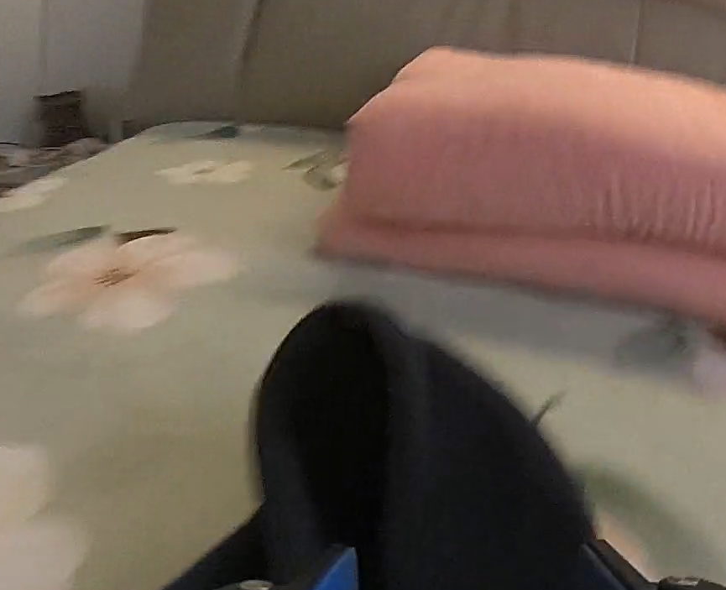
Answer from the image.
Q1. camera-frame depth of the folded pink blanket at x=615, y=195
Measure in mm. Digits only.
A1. 514

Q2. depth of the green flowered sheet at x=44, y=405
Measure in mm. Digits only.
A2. 366

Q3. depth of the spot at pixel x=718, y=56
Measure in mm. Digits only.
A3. 867

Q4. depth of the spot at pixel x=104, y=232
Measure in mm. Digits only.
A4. 649

